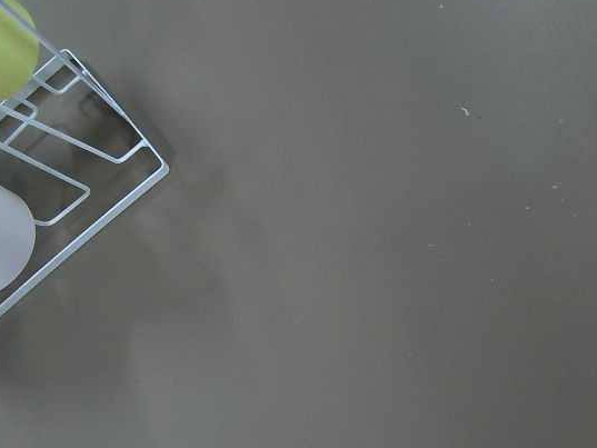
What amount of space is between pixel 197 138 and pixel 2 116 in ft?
0.52

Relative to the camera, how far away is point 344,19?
41.4 centimetres

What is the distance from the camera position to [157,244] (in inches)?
15.48

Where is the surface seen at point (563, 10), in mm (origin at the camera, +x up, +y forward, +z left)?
(163, 406, -202)

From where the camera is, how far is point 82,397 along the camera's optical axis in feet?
1.24

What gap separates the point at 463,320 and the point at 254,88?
0.24m

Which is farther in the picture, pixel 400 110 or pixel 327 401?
pixel 400 110

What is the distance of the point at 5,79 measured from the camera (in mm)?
321

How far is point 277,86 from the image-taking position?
40.8cm

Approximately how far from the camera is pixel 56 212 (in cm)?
39.9

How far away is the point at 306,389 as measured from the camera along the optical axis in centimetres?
37.1

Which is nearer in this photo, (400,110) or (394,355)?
(394,355)

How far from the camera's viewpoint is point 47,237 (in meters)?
0.40

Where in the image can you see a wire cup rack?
(43, 179)

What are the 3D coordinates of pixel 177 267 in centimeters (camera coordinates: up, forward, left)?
(-3.3, 38.9, 9.2)

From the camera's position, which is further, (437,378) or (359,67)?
(359,67)

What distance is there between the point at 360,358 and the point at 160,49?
289 mm

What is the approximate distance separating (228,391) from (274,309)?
0.07 m
